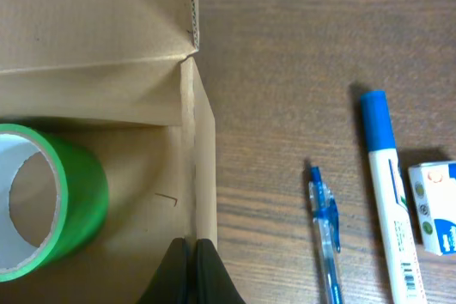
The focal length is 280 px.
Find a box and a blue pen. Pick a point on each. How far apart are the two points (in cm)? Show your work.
Box: pixel (440, 179), depth ≈ 16.3 cm
Blue pen: pixel (322, 199), depth ≈ 17.8 cm
Offset across the image ≈ 6.5 cm
Depth offset = 17.8 - 16.3 = 1.5 cm
Total distance = √(offset across the image² + depth offset²) = √(6.5² + 1.5²) = 6.7 cm
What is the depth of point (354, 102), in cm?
19.2
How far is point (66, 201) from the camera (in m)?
0.152
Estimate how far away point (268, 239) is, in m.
0.186
